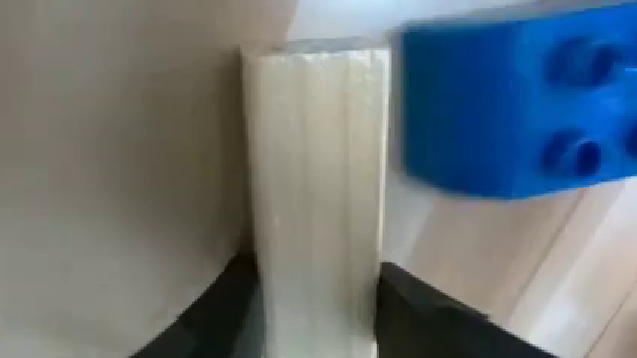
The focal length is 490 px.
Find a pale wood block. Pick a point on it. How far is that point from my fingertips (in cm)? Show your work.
Where the fingertips would meet: pixel (321, 280), depth ≈ 10.9 cm
Pale wood block: pixel (316, 81), depth ≈ 8.2 cm
Forward = object depth - fingertip depth = 8.2 - 10.9 = -2.7 cm
Right of the fingertips ≈ -0.3 cm
Down from the fingertips ≈ -3.8 cm
Total distance = sqrt(forward^2 + right^2 + down^2) = sqrt((-2.7)^2 + (-0.3)^2 + (-3.8)^2) = 4.7 cm
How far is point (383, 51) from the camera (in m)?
0.082
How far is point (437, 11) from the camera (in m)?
0.094
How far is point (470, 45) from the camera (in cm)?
8.4
